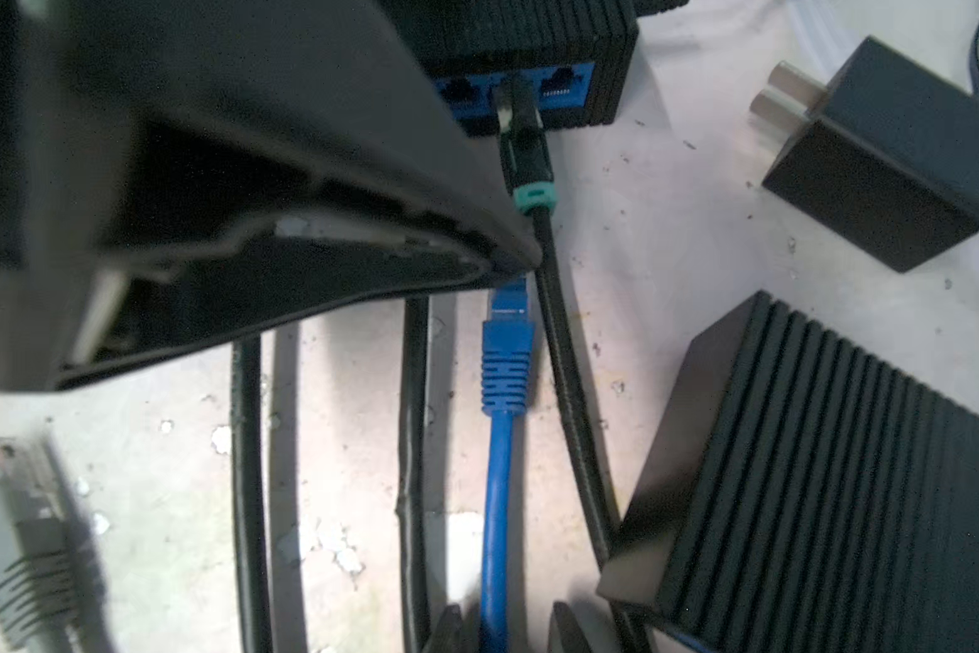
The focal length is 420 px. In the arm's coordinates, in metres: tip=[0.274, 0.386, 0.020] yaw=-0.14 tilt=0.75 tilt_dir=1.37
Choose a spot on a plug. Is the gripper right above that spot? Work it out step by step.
Plug: at (900, 157)
Where the gripper would land: (497, 626)
Gap right in the picture: about 0.101 m
Gap up in the picture: about 0.103 m
Picture right, in the arm's axes = (cos(yaw), sin(yaw)) = (cos(-0.14), sin(-0.14)) = (0.990, -0.140)
Picture up, in the arm's axes = (-sin(yaw), cos(yaw)) = (0.140, 0.990)
Move = gap right * picture right + gap up * picture up = 0.101 * (0.990, -0.140) + 0.103 * (0.140, 0.990) = (0.114, 0.088) m
New position = tip + move = (0.274, 0.386) + (0.114, 0.088) = (0.388, 0.474) m
Distance to move = sqrt(0.114^2 + 0.088^2) = 0.144 m
Lined up (within 0.02 m)? 0.144 >= 0.02, so no
